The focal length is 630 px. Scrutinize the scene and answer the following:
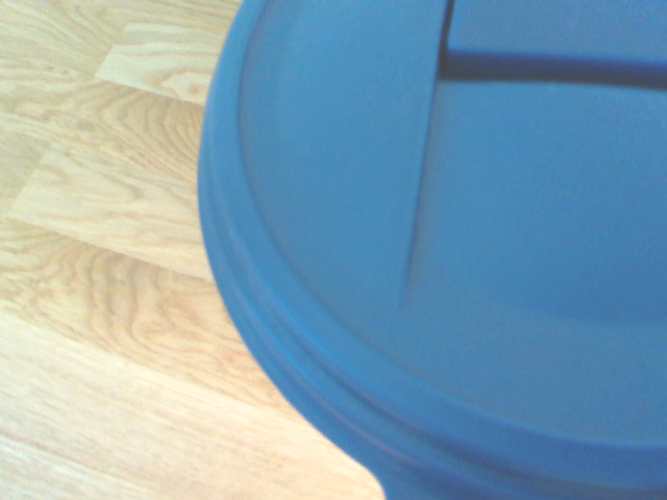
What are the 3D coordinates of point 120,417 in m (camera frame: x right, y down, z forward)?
(-0.099, 0.080, 0.294)

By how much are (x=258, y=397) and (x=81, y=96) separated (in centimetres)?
21.5

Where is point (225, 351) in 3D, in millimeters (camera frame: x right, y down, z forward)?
(-52, 51, 302)

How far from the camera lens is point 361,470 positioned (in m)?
0.275

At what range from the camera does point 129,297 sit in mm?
319

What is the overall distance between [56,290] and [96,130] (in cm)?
9.8

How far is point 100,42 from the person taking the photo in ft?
1.302

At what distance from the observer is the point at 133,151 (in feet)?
1.176

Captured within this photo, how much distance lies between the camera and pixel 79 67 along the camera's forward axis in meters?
0.390

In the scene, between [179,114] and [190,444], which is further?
[179,114]

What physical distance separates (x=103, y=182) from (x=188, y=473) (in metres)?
0.165

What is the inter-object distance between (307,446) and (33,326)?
15.1cm

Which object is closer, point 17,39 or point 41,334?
point 41,334

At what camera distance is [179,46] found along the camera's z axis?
1.276 ft

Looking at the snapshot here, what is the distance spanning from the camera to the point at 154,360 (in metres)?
0.304

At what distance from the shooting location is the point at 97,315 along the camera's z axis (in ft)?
1.040

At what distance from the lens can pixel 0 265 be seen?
1.100ft

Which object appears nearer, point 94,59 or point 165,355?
point 165,355

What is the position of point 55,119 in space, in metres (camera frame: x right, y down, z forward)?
(-0.164, -0.074, 0.374)

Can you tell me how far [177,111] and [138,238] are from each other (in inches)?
3.23
